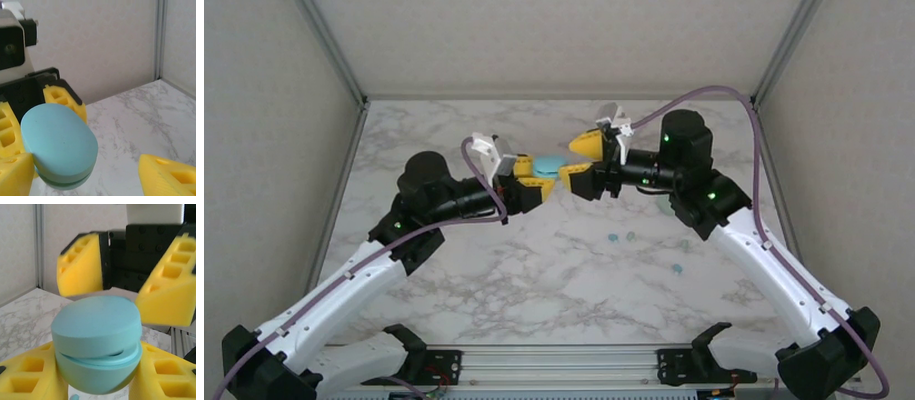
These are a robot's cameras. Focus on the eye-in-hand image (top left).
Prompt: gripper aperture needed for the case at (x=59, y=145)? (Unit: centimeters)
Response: Close to 3.8 centimetres.

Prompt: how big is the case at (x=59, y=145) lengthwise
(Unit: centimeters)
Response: That's around 6.0 centimetres.

